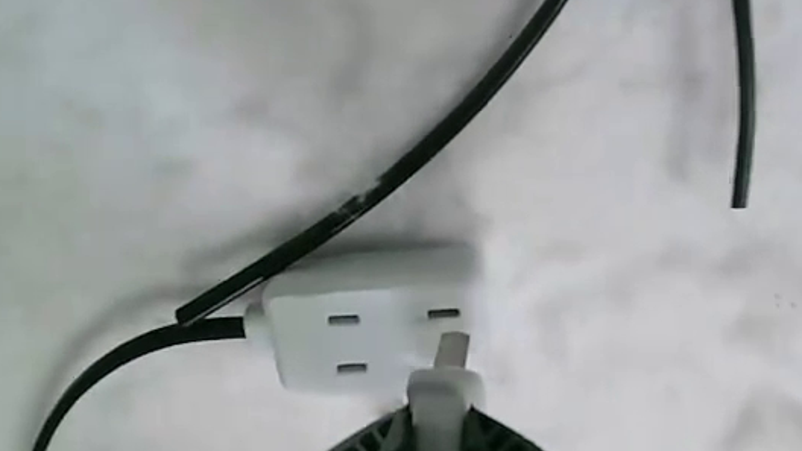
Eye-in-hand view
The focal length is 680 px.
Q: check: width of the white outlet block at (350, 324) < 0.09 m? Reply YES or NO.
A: YES
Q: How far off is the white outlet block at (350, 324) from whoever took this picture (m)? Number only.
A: 0.169
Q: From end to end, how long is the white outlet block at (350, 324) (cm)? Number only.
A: 5.8
